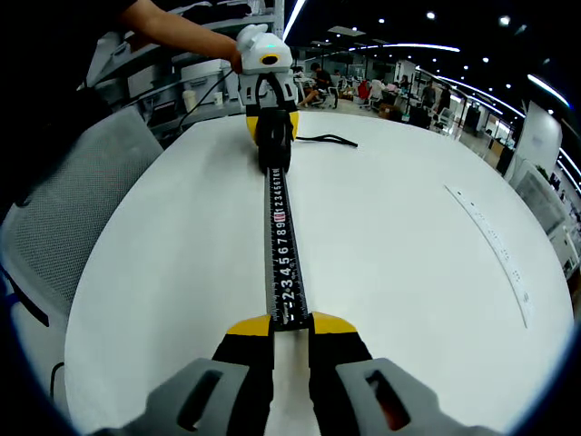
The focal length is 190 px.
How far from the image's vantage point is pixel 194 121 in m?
0.894

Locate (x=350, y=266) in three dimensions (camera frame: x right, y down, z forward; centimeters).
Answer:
(4.9, 3.6, 15.8)

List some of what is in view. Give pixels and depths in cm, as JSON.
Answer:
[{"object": "case", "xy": [271, 135], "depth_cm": 22.4}, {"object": "thin black strap", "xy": [325, 139], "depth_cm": 35.2}, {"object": "blade", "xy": [280, 257], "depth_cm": 15.3}]

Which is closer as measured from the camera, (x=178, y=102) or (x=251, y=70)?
(x=251, y=70)

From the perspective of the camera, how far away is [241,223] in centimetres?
19.1

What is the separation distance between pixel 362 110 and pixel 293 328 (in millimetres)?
5126

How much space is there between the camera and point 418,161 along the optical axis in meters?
0.333

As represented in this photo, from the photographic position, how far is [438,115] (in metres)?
3.490

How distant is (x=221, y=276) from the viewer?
14.8 cm

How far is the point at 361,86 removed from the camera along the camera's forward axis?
3.946 meters

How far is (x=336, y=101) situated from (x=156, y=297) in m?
4.907

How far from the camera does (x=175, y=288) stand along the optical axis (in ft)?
0.446

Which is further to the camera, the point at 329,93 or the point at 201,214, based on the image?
the point at 329,93

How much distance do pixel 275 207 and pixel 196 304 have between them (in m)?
0.120

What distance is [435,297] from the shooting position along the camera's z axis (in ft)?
0.431

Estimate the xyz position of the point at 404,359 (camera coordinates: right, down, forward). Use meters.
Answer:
(0.081, 0.100, 0.098)

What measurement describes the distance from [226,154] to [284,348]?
1.015 feet

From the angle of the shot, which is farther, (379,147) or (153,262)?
(379,147)
